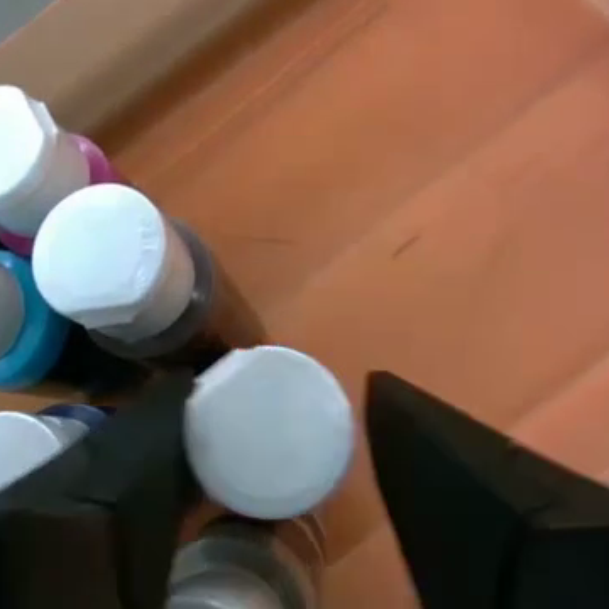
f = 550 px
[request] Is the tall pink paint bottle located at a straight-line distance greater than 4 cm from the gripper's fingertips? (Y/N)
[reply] Y
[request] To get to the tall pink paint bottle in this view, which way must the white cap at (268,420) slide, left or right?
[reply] left
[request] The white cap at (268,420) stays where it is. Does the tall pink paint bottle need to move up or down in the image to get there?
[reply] down
